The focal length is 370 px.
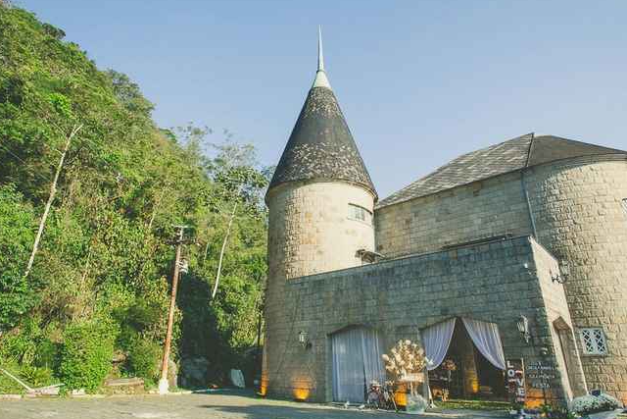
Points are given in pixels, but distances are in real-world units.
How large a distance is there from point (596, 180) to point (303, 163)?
35.5ft

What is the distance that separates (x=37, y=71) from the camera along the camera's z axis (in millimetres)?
19961

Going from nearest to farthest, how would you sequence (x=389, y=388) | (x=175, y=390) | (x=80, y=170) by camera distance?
(x=389, y=388) → (x=175, y=390) → (x=80, y=170)

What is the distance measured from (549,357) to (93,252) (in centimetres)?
1737

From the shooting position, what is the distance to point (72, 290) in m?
14.6

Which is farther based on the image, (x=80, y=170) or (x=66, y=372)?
(x=80, y=170)

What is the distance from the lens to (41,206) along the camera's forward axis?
16450 millimetres

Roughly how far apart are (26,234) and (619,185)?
21112mm

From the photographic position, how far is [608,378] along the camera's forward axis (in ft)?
34.8

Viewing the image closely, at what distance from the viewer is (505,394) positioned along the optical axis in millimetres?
13120

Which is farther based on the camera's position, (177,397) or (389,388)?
(177,397)

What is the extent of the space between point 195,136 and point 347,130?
19.9 metres

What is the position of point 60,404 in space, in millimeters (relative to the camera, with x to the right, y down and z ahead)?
(-6410, 4943, 9410)

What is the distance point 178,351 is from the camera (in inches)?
679

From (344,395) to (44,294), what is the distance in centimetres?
1157

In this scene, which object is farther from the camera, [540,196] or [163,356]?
[163,356]

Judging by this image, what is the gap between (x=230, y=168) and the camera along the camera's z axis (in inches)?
1179

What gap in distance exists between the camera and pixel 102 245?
55.3ft

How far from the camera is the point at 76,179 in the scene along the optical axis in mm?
17626

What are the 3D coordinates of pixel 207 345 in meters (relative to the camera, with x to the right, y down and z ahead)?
(-5.52, 7.10, 19.14)

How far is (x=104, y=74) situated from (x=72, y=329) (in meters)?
31.2

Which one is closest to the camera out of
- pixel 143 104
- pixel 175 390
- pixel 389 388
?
pixel 389 388

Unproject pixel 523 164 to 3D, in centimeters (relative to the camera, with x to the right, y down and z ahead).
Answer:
(814, -175, 1392)
